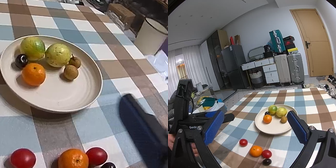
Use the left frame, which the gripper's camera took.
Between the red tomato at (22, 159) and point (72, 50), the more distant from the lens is point (72, 50).
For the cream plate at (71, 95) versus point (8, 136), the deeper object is the cream plate at (71, 95).
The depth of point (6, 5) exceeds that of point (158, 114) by 83 mm.
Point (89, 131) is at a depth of 316 mm.
